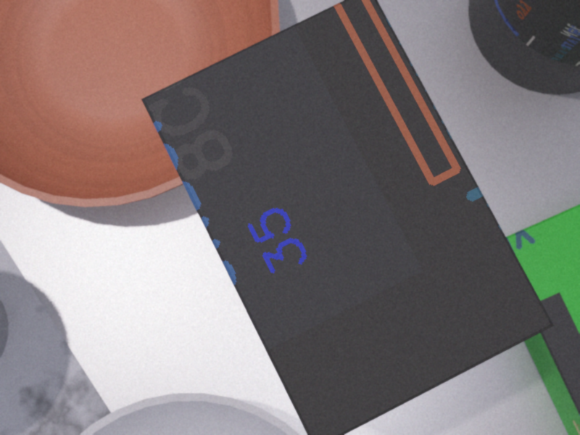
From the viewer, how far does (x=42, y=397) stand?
1.136 feet

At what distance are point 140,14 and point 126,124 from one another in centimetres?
5.0

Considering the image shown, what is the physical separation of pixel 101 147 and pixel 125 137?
1.1 centimetres

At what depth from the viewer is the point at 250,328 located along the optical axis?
0.35 meters

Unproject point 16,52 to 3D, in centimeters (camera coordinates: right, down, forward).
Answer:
(-11.9, -7.2, 36.0)

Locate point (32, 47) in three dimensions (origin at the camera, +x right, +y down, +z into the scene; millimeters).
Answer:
(-113, -74, 362)

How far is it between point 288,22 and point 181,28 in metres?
0.05

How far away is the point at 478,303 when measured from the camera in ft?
0.63

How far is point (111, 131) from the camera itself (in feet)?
1.17

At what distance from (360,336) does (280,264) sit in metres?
0.03

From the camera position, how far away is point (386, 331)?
191 mm

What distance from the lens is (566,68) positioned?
0.33 m

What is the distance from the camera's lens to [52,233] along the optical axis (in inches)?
13.97

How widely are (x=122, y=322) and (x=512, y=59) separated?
197mm

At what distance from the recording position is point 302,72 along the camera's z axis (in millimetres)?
199

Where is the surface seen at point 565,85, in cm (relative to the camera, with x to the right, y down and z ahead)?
(11.7, -5.6, 34.9)

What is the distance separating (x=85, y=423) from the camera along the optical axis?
34.5cm

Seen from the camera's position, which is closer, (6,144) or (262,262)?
(262,262)

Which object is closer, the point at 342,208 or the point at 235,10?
the point at 342,208
